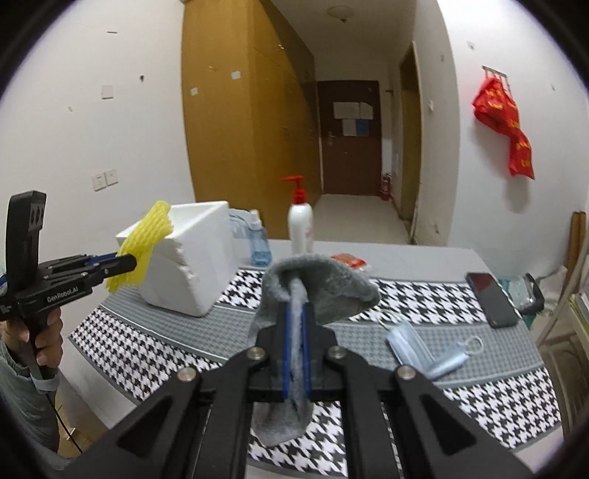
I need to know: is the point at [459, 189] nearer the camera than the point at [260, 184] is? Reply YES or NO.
YES.
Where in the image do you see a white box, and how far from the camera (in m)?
[184, 258], 0.317 m
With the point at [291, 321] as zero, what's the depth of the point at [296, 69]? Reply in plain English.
By about 1.921 m.
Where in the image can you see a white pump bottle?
[300, 225]
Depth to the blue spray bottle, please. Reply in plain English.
Estimated at 0.494 m.
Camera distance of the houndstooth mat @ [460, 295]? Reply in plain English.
The camera is 0.352 m from the houndstooth mat @ [460, 295].
